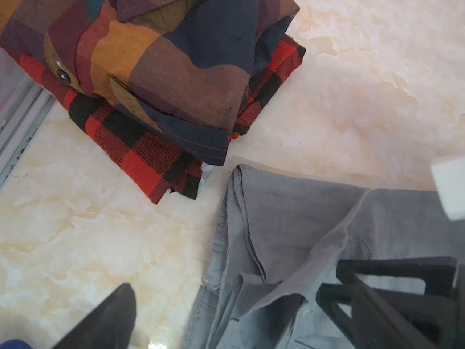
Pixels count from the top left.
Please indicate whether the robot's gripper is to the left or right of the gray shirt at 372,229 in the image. Left
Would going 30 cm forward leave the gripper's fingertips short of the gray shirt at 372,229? Nope
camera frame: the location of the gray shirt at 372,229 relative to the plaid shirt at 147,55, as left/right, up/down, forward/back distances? 21.1 cm to the right, then 14.4 cm down, then 7.1 cm forward
